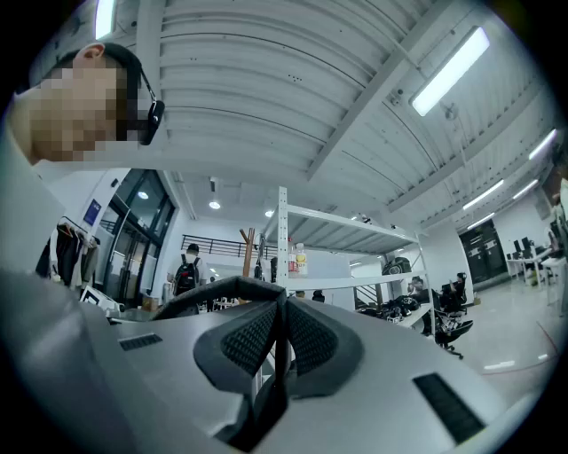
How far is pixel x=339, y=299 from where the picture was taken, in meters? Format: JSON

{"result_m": 3.50}

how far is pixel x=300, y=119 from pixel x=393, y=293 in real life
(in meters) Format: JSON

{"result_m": 2.65}

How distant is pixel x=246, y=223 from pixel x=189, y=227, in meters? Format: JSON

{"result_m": 2.63}

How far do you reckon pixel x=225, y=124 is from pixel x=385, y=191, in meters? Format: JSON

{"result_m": 2.68}

